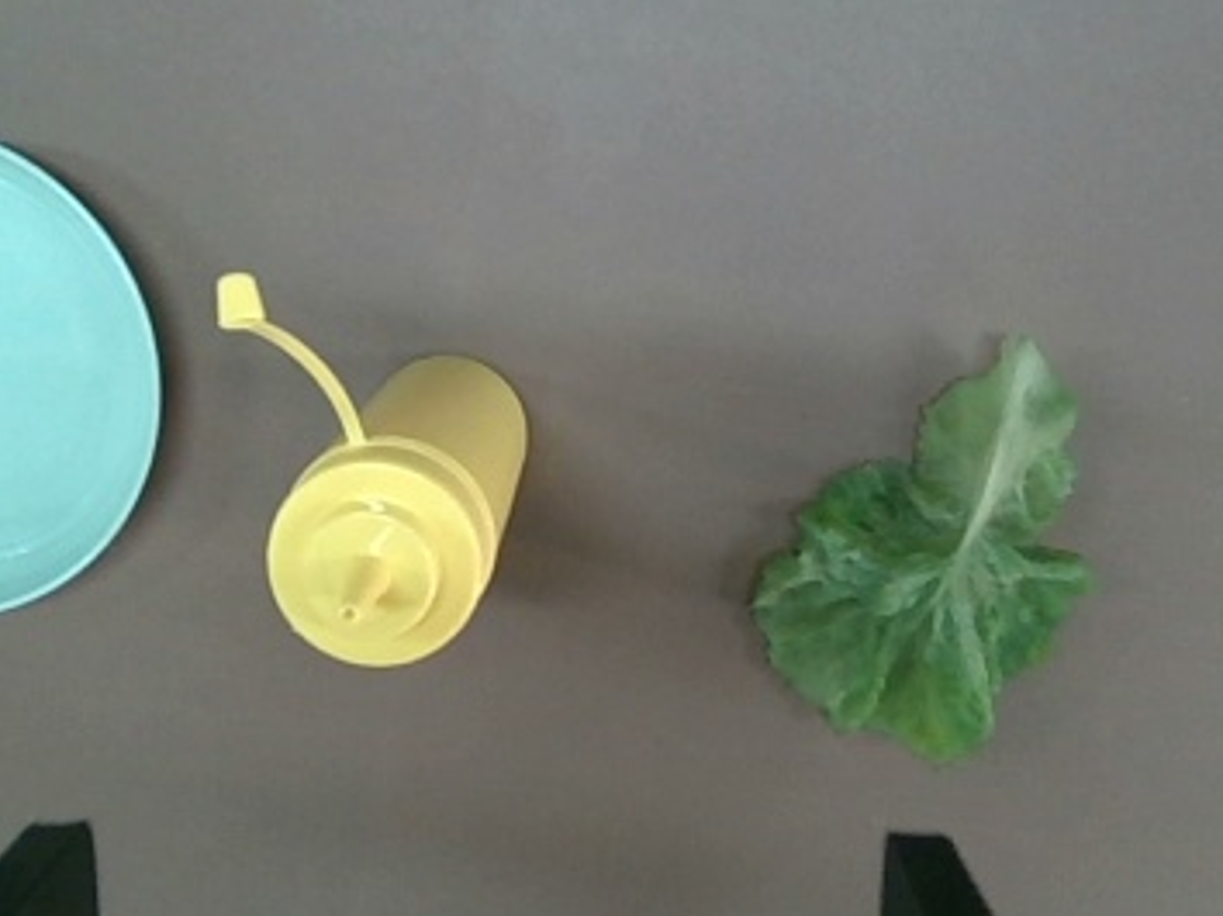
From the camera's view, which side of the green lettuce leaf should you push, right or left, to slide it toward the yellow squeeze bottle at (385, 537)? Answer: right
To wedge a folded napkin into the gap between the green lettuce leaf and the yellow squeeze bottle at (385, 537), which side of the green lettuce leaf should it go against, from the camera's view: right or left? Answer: left
